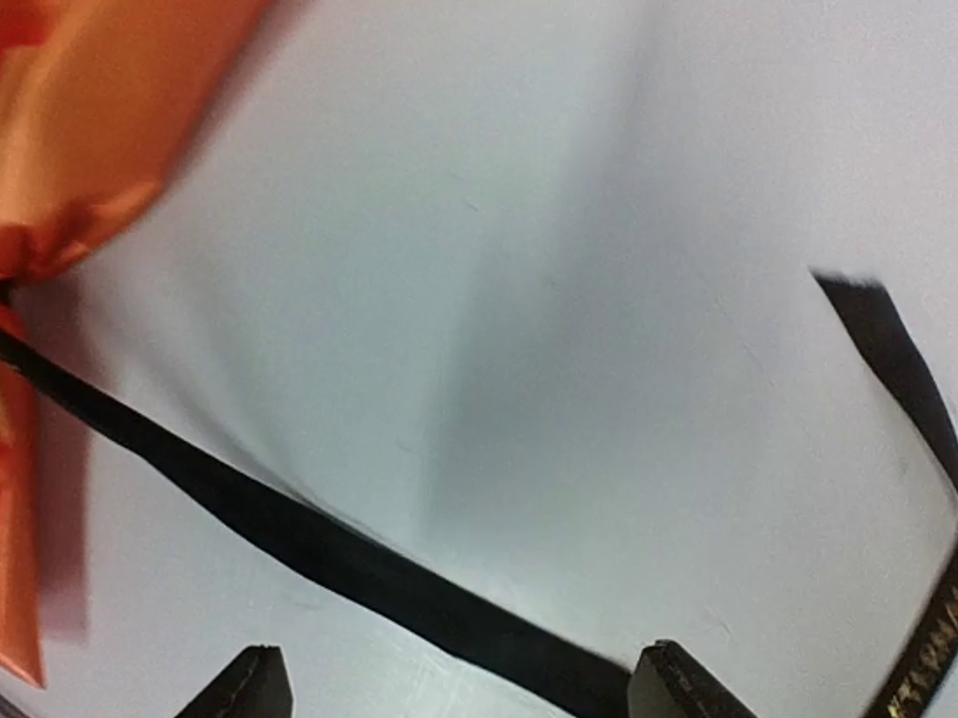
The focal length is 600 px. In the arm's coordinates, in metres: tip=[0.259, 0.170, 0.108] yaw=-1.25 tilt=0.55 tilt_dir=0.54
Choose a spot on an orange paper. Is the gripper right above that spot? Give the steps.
Orange paper: pixel (69, 70)
Spot straight below the gripper: (507, 542)
Error right in the picture ≈ -0.135 m
Error up in the picture ≈ 0.157 m
Picture right, in the arm's axes = (cos(yaw), sin(yaw)) = (cos(-1.25), sin(-1.25)) = (0.315, -0.949)
Picture up, in the arm's axes = (-sin(yaw), cos(yaw)) = (0.949, 0.315)
Move = error right × picture right + error up × picture up = -0.135 × (0.315, -0.949) + 0.157 × (0.949, 0.315) = (0.106, 0.178) m
New position = tip + move = (0.259, 0.170) + (0.106, 0.178) = (0.365, 0.348) m
Distance to move = √(0.106² + 0.178²) = 0.207 m
Lined up (within 0.02 m)? 0.207 ≥ 0.02, so no
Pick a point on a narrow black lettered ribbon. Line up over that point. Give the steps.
Narrow black lettered ribbon: pixel (293, 531)
Spot straight below the gripper: (507, 542)
Error right in the picture ≈ -0.080 m
Error up in the picture ≈ 0.001 m
Picture right, in the arm's axes = (cos(yaw), sin(yaw)) = (cos(-1.25), sin(-1.25)) = (0.315, -0.949)
Picture up, in the arm's axes = (-sin(yaw), cos(yaw)) = (0.949, 0.315)
Move = error right × picture right + error up × picture up = -0.080 × (0.315, -0.949) + 0.001 × (0.949, 0.315) = (-0.024, 0.076) m
New position = tip + move = (0.259, 0.170) + (-0.024, 0.076) = (0.235, 0.246) m
Distance to move = √((-0.024)² + 0.076²) = 0.080 m
Lined up already (within 0.02 m)? 0.080 ≥ 0.02, so no
